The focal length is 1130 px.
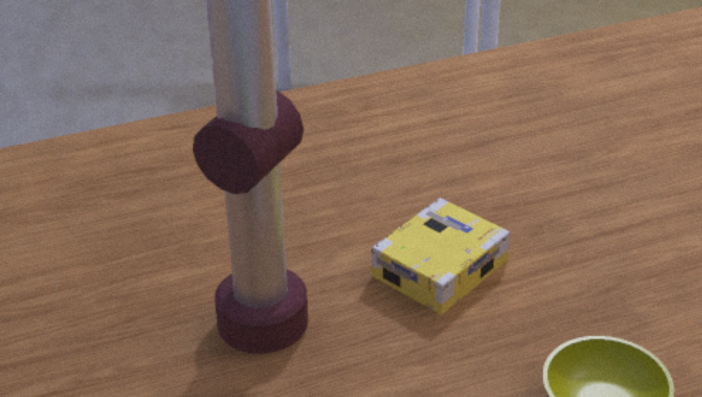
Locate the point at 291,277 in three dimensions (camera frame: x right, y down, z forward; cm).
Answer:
(-4.4, 5.9, 84.3)

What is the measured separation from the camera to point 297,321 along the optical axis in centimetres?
82.2

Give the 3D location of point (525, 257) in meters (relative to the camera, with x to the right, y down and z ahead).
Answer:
(0.141, 0.047, 0.913)

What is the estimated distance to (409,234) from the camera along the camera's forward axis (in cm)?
89.1

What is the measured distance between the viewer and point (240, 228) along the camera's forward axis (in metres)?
0.776

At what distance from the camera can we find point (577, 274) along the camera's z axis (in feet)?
2.938

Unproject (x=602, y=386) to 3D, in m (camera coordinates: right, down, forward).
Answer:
(0.175, 0.131, 0.792)

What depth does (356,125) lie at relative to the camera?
1.075m

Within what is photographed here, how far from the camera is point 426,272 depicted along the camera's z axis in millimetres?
853

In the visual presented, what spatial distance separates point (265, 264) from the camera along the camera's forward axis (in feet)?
2.604

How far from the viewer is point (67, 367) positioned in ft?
2.688

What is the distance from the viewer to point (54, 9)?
264.3cm

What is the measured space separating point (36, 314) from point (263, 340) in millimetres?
185
